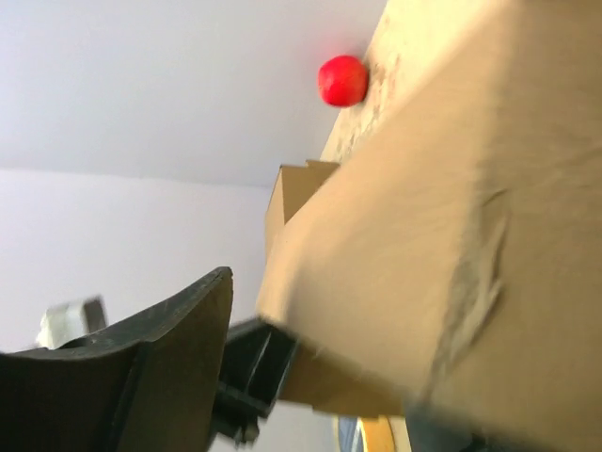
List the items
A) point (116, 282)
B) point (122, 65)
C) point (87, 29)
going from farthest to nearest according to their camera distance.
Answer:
point (116, 282) > point (122, 65) > point (87, 29)

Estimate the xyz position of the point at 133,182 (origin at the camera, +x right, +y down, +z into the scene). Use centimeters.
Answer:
(-39.1, -11.0, 81.9)

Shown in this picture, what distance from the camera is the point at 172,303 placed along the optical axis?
10.3 cm

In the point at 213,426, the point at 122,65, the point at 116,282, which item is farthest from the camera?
the point at 116,282

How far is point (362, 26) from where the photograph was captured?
544mm

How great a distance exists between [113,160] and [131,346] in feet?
2.65

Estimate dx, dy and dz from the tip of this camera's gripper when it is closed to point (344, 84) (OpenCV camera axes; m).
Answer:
(0.055, -0.236, 0.397)

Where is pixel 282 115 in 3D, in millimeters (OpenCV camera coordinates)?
(-49, -219, 697)

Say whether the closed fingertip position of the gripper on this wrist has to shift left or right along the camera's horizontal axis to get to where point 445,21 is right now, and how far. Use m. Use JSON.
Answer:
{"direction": "right", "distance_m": 0.142}

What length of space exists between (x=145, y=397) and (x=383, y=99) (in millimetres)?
509

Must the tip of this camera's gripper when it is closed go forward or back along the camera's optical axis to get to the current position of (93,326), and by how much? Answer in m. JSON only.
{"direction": "forward", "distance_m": 0.093}

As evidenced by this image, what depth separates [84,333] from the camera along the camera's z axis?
23.1 cm

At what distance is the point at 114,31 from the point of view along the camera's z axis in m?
0.52

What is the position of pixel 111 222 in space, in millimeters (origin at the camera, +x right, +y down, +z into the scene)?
(-411, -19, 767)

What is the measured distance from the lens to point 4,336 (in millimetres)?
628

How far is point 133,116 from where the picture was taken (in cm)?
66.4

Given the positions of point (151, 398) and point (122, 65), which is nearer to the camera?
point (151, 398)

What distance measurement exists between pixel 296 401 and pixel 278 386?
0.097ft

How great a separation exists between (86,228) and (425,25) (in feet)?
2.33

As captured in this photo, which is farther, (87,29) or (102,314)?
(87,29)

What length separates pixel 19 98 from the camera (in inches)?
23.89

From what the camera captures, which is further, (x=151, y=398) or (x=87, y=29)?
(x=87, y=29)

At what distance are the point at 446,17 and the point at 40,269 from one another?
0.78 meters

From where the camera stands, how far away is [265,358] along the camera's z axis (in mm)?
274

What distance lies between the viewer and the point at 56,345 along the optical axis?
226 mm

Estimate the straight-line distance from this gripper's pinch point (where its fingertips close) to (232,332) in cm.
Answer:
14.6

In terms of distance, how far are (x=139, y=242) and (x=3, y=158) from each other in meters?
0.31
